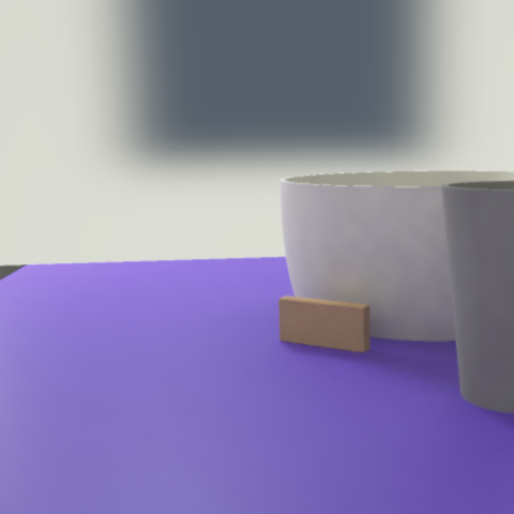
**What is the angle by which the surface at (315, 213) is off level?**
88 degrees

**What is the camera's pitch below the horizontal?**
9 degrees

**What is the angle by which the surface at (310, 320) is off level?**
90 degrees

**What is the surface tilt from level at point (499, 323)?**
84 degrees

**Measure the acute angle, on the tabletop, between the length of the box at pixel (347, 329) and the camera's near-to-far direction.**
56 degrees

